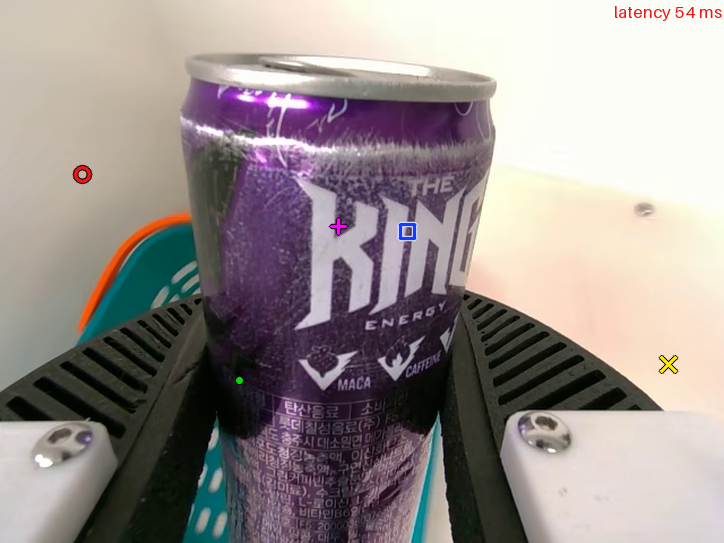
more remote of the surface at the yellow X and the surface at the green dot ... surface at the yellow X
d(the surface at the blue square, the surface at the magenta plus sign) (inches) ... 0.4
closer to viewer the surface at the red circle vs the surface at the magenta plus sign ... surface at the magenta plus sign
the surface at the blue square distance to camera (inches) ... 2.8
